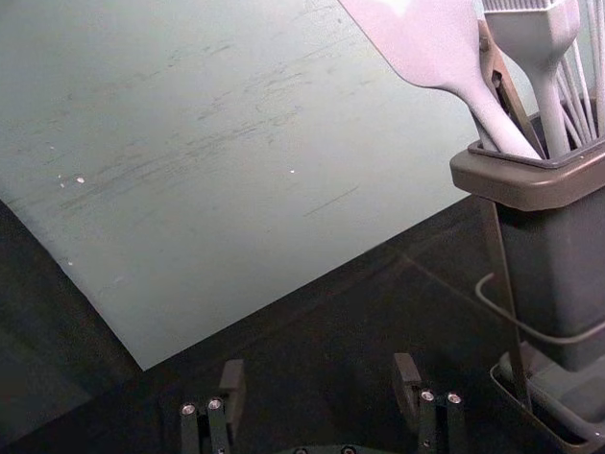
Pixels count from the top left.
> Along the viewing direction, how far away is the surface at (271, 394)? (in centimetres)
The depth of the surface at (271, 394) is 33.2 centimetres.
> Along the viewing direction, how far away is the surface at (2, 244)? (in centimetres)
The depth of the surface at (2, 244) is 53.6 centimetres.
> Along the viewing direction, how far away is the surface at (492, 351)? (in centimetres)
The depth of the surface at (492, 351) is 31.0 centimetres.
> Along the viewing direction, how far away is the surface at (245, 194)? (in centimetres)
The depth of the surface at (245, 194) is 68.9 centimetres.
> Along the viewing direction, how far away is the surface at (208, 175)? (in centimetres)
The depth of the surface at (208, 175) is 65.5 centimetres.
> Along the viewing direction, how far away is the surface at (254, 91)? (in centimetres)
The depth of the surface at (254, 91) is 63.5 centimetres.
